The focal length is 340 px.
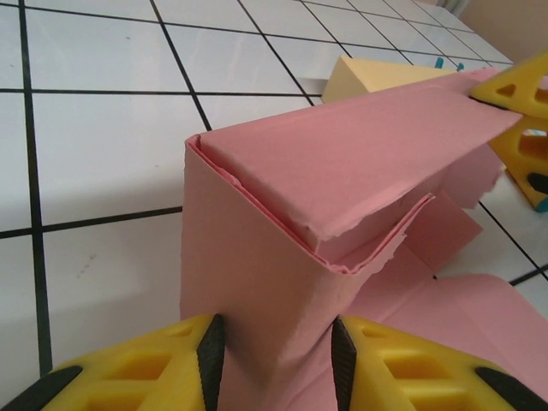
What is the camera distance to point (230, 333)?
92 millimetres

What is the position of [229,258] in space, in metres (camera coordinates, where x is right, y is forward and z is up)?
(-0.010, 0.079, -0.012)

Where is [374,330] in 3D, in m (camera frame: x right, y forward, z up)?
(0.024, 0.079, -0.029)

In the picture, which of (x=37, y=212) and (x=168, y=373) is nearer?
(x=168, y=373)

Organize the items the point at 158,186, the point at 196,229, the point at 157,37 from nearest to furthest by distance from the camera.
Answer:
the point at 196,229
the point at 158,186
the point at 157,37

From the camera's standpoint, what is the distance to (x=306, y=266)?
62 mm

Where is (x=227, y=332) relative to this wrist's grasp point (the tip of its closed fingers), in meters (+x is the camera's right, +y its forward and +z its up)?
(-0.014, -0.001, 0.000)

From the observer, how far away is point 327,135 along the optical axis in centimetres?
8.3

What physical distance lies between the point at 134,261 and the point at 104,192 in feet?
0.142

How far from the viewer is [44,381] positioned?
6.0cm

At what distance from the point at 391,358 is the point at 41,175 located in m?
0.176

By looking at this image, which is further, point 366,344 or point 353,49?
point 353,49

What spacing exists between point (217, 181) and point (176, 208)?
0.115 meters

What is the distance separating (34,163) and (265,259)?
159 millimetres

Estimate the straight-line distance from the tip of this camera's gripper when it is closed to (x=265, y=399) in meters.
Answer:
0.020

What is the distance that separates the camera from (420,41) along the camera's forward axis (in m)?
0.487

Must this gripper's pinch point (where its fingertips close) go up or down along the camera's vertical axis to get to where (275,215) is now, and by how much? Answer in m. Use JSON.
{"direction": "up", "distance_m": 0.033}

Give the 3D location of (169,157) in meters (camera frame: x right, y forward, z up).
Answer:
(-0.061, 0.200, 0.030)

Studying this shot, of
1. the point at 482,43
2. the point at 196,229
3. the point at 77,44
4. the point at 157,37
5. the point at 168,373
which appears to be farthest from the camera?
the point at 482,43

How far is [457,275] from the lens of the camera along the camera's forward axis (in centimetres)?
21.4

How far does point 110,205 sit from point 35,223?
32mm

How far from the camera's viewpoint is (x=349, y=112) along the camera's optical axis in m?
0.096

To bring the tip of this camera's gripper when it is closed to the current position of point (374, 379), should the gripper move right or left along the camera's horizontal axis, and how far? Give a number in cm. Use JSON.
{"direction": "right", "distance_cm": 1.7}

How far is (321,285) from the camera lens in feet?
0.204

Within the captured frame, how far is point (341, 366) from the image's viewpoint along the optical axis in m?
0.083

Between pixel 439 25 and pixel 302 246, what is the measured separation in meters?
0.671

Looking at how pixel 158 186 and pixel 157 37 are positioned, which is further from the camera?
pixel 157 37
